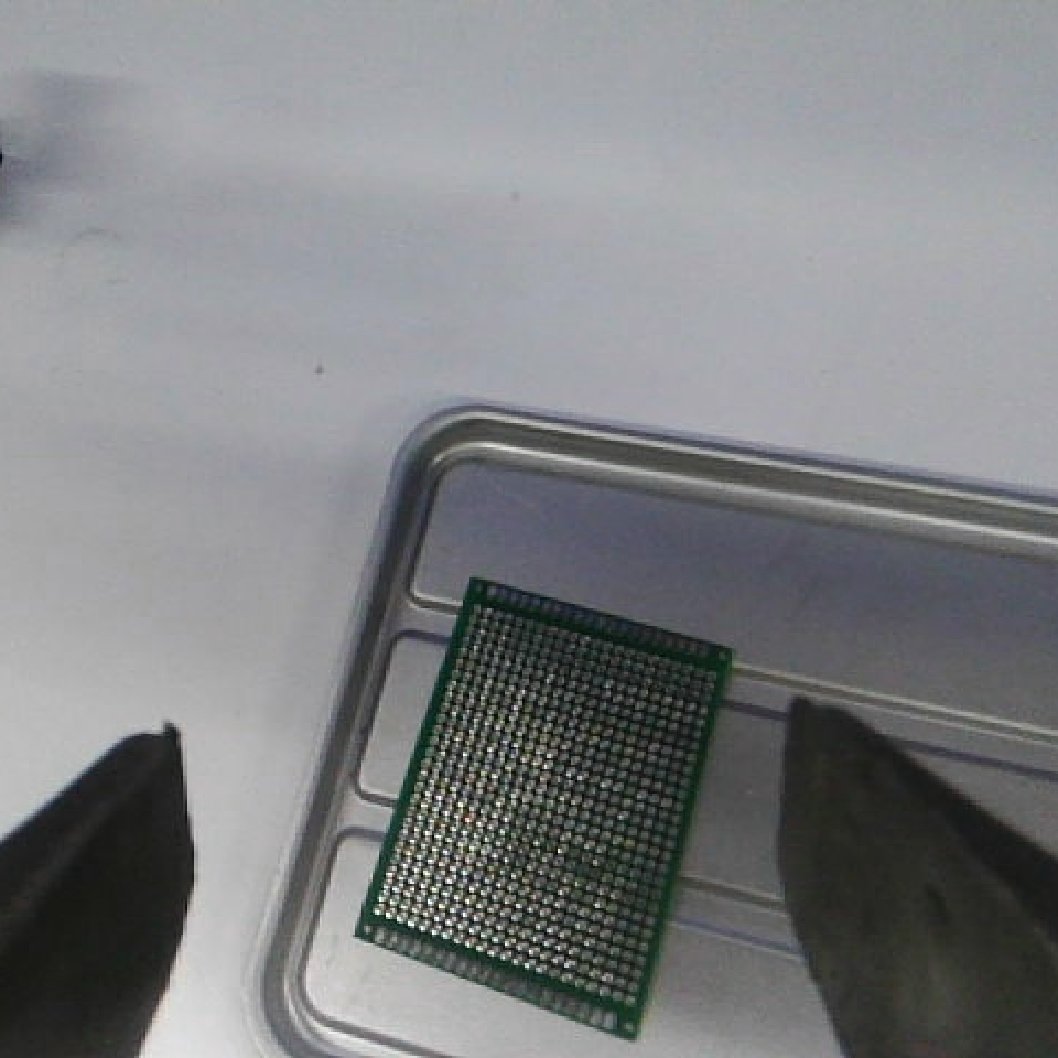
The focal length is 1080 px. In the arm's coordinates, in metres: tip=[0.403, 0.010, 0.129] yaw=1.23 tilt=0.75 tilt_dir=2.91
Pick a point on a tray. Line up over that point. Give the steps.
Tray: pixel (990, 627)
Going straight down, the gripper lands at: (549, 871)
Offset right in the image ≈ 0.094 m
Offset up in the image ≈ 0.046 m
Image right, in the arm's axes = (cos(yaw), sin(yaw)) = (cos(1.23), sin(1.23)) = (0.334, 0.942)
Image up, in the arm's axes = (-sin(yaw), cos(yaw)) = (-0.942, 0.334)
Move = offset right × image right + offset up × image up = 0.094 × (0.334, 0.942) + 0.046 × (-0.942, 0.334) = (-0.012, 0.104) m
Target = tip + move = (0.403, 0.010) + (-0.012, 0.104) = (0.391, 0.114) m
Length of the move = √((-0.012)² + 0.104²) = 0.105 m
Lined up to begin with (within 0.02 m)? 0.105 ≥ 0.02, so no
